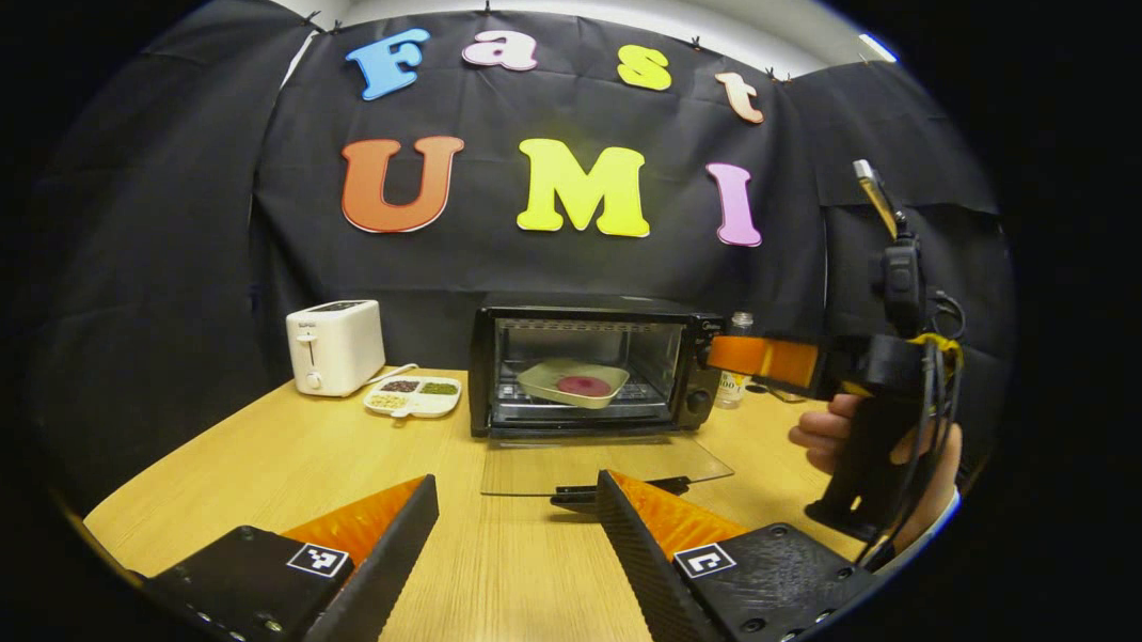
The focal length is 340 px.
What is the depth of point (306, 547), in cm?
6.3
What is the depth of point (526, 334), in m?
0.645
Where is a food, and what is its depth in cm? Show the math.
Position in the image: (575, 384)
Endpoints: (557, 382), (611, 389)
Apparent size = sqrt((611 - 557)**2 + (389 - 382)**2) = 54 px
True size ~ 7.7 cm
Depth = focal length * true size / apparent size = 340 * 7.7 / 54 = 48.5 cm
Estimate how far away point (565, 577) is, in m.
0.196
